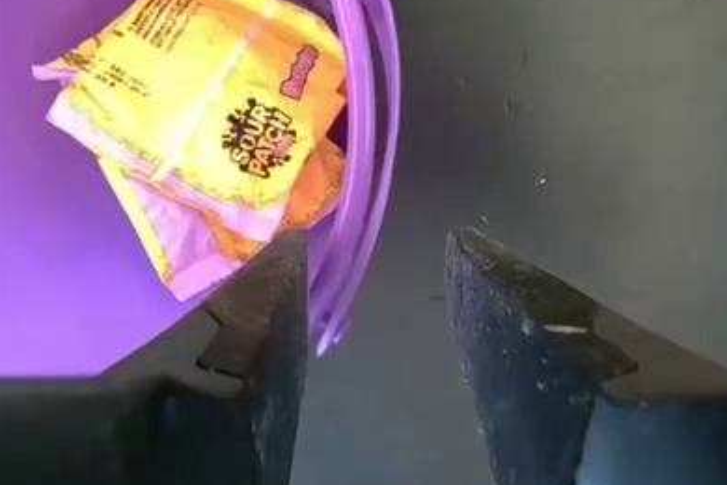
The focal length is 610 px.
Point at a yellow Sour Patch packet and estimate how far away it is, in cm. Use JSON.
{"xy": [205, 83], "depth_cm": 15.4}
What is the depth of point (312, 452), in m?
0.24
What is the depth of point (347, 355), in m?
0.23
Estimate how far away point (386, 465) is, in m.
0.23
